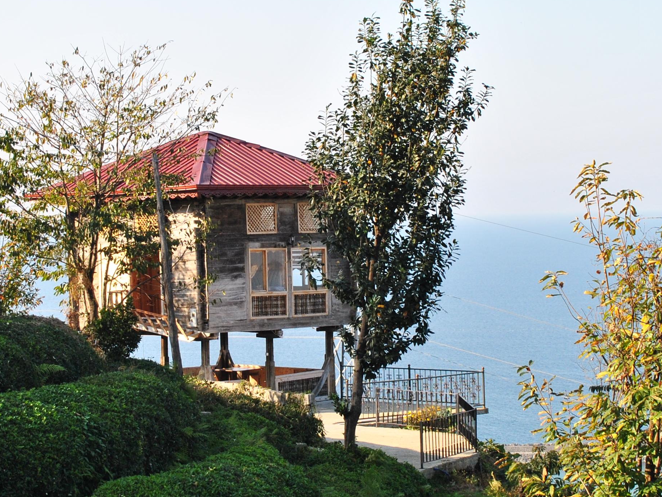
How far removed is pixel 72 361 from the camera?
15911mm

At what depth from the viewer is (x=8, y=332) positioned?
15.2 meters

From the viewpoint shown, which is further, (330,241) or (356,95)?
(330,241)

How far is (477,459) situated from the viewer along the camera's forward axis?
1010 inches

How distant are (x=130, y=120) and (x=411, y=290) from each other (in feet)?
31.8

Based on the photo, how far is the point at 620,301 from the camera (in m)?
9.10

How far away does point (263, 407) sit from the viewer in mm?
20952

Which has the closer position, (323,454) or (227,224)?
(323,454)

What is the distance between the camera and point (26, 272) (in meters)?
28.9

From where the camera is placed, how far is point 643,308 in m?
8.93

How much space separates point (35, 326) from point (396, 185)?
7923mm

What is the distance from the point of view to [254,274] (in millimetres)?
27141

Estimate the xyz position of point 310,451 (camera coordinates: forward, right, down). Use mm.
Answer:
(19311, -445, 4193)

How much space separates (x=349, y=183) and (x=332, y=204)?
67cm

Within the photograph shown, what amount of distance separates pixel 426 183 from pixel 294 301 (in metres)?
9.18

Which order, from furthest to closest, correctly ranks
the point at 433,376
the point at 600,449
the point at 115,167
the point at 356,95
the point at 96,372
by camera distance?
the point at 433,376 > the point at 115,167 > the point at 356,95 > the point at 96,372 > the point at 600,449

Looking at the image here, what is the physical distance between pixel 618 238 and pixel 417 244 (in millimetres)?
10753

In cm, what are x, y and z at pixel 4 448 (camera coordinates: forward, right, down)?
(1058, -377, 230)

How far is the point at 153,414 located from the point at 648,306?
25.1ft

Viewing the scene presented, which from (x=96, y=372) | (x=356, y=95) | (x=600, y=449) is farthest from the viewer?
(x=356, y=95)

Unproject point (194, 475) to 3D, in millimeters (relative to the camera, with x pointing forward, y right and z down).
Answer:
(12010, -1780, 2933)

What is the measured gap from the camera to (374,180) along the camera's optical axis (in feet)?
64.7

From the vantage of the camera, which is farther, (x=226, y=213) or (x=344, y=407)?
(x=226, y=213)
